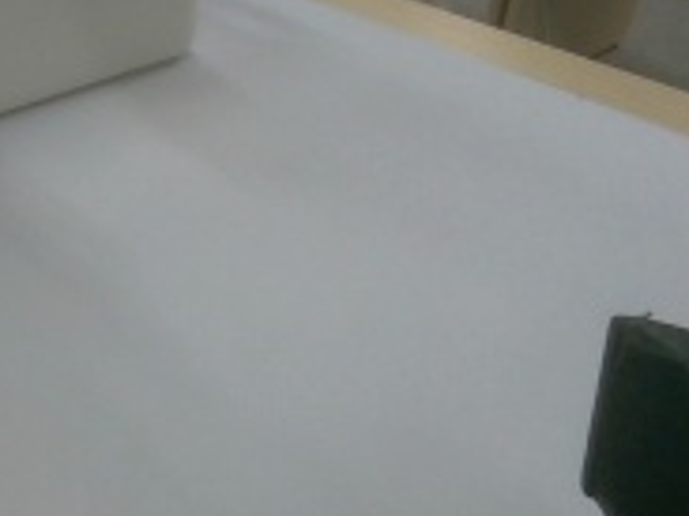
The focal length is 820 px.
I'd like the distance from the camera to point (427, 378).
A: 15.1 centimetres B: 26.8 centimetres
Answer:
B
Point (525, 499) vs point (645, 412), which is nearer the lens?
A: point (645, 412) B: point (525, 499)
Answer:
A
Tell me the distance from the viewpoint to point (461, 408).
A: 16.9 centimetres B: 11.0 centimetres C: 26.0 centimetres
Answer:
C
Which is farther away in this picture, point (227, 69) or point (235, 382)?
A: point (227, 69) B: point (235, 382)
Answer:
A
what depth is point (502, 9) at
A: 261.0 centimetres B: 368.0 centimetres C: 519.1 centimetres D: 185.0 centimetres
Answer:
D
